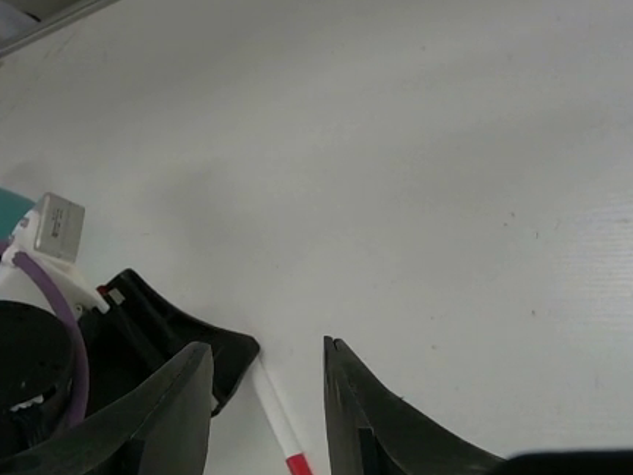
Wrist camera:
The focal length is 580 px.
### Is the point at (525, 200) nearer to the point the photo was taken from than the point at (113, 462)?
no

### So how far away from us is the point at (141, 465) in this picture? (in m) Reply in plain English.
Seen from the camera, the point at (141, 465) lies at a depth of 0.074 m.

### How far from the camera would you say the point at (575, 383) is? (in m) Reply in plain English.
The point at (575, 383) is at a depth of 0.303 m.

### Find the distance between the point at (19, 411) and the camera. (in m) Reply in plain English.
From the viewpoint of this photo, the point at (19, 411) is 0.202 m away.

